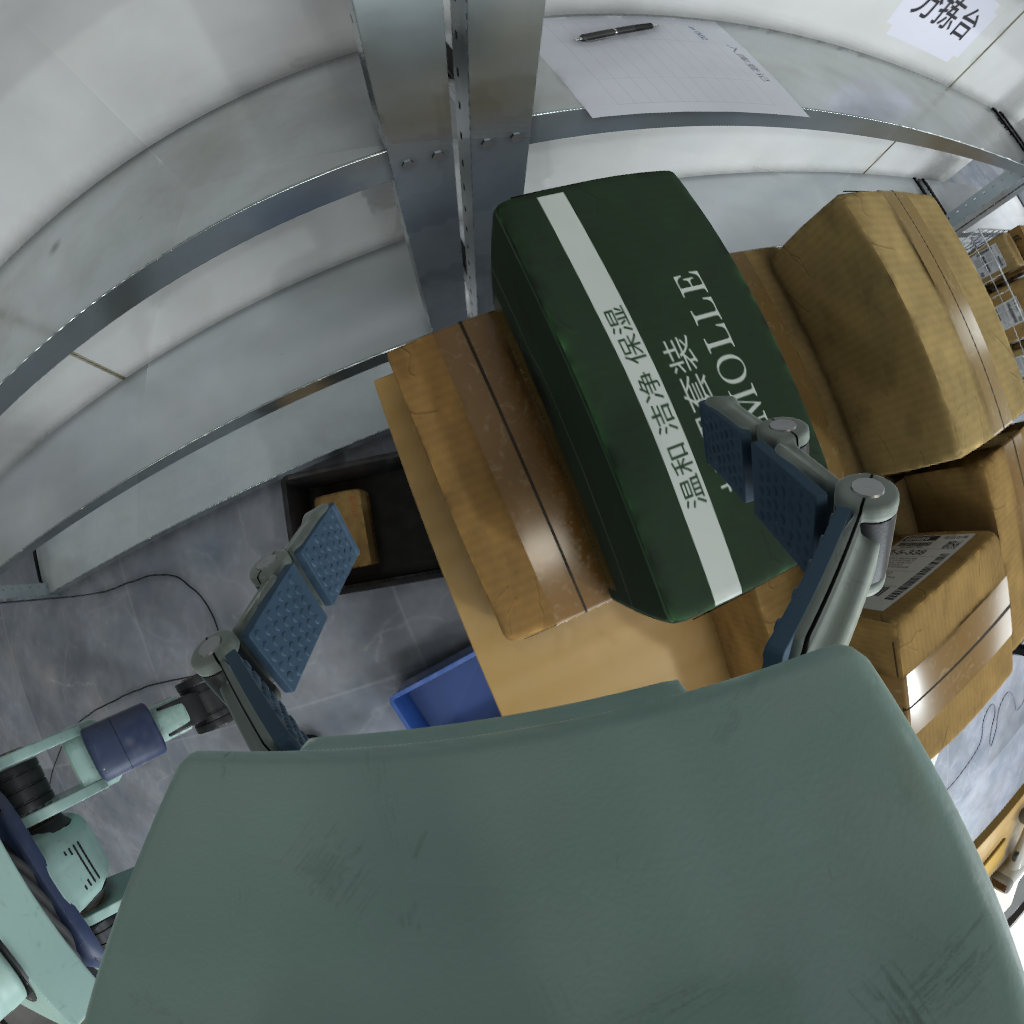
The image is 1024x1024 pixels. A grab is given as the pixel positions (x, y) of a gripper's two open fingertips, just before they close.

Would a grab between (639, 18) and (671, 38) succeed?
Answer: No

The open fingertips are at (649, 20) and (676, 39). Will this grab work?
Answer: No

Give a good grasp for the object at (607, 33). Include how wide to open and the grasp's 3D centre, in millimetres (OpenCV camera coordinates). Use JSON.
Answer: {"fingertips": [[602, 25], [630, 44]], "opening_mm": 50, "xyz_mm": [118, -538, 336]}

